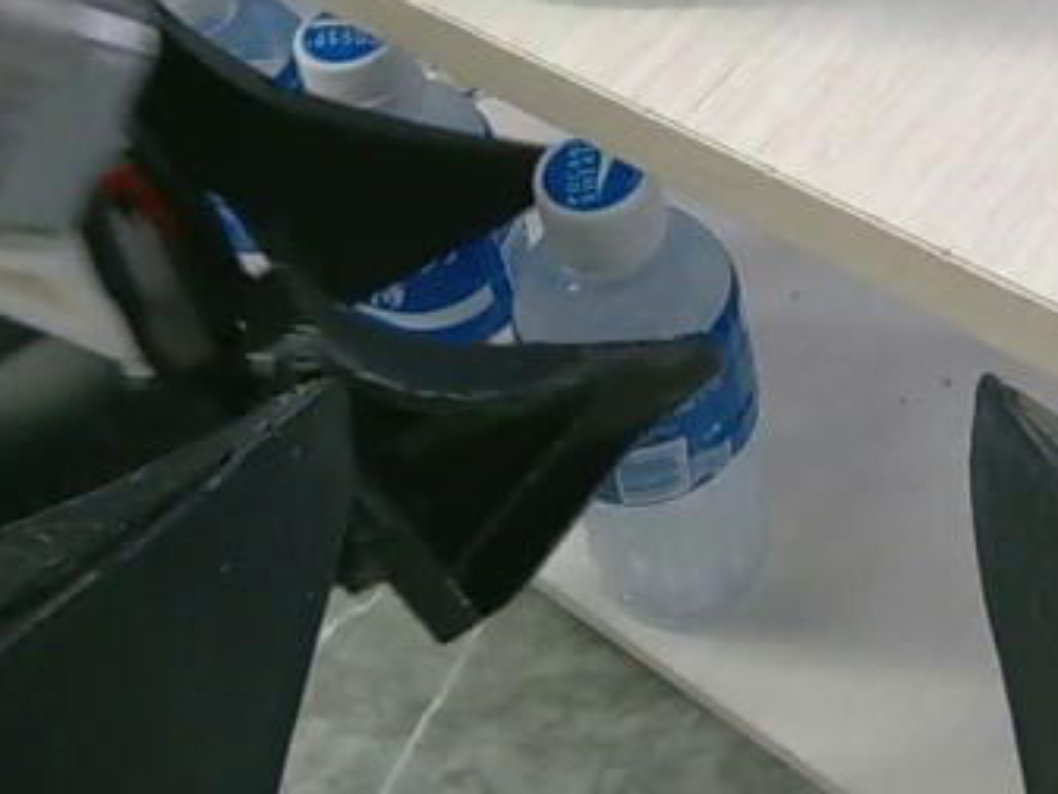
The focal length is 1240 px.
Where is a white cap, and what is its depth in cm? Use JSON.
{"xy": [599, 209], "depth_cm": 29.0}
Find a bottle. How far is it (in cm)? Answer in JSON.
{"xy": [621, 266], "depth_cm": 30.3}
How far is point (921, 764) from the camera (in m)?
0.403
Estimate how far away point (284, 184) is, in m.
0.288
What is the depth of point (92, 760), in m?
0.088
